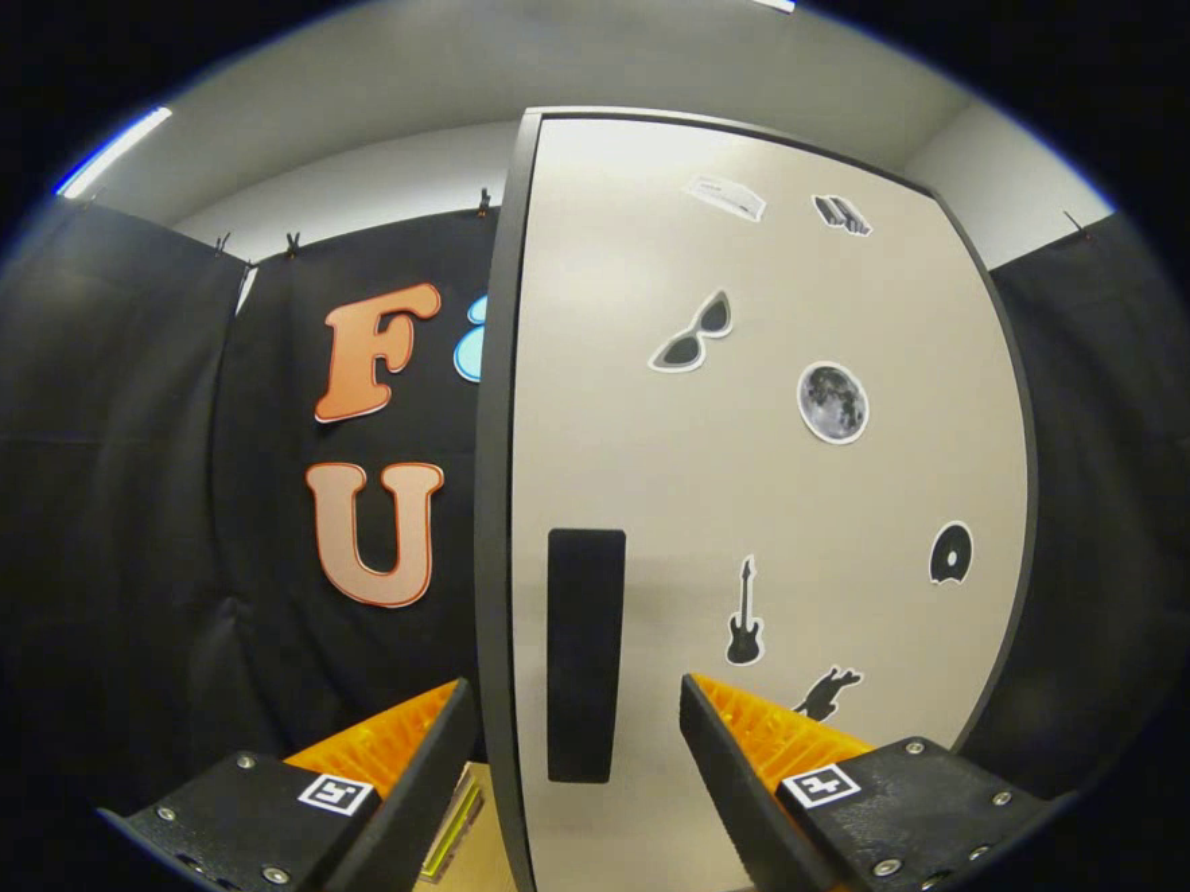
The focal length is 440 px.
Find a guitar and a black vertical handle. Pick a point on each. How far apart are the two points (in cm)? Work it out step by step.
Guitar: pixel (742, 627), depth ≈ 19.7 cm
Black vertical handle: pixel (587, 549), depth ≈ 17.0 cm
Difference in the image plane ≈ 9.2 cm
Depth difference = 19.7 − 17.0 = 2.7 cm
Straight-line distance = √(difference in the image plane² + depth difference²) = √(9.2² + 2.7²) = 9.6 cm
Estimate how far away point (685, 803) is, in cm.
20.1
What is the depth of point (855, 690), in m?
0.19
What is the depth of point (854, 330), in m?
0.19
